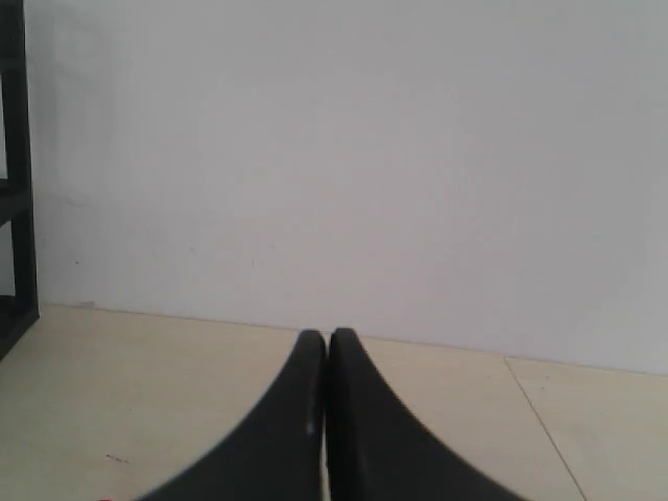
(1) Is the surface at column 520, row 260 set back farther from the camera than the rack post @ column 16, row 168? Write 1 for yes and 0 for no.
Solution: 1
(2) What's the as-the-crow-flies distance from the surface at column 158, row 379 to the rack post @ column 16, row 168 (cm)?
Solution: 27.8 cm.
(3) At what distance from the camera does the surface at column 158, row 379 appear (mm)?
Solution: 592 mm.
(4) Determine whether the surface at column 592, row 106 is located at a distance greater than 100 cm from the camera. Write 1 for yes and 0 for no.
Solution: 0
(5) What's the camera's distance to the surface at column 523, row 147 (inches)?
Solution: 24.2 in.
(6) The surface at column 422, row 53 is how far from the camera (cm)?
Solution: 56.7 cm.
